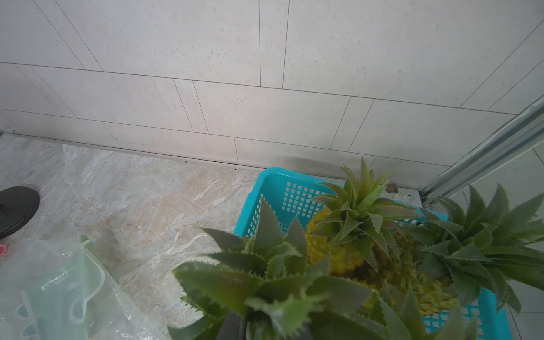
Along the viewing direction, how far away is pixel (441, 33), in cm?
About 25.5 cm

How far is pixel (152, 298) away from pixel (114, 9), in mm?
About 429 mm

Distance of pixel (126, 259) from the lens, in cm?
About 36.9 cm

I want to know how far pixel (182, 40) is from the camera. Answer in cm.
About 28.8 cm

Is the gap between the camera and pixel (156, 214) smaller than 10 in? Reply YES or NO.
NO

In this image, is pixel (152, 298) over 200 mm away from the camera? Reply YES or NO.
YES

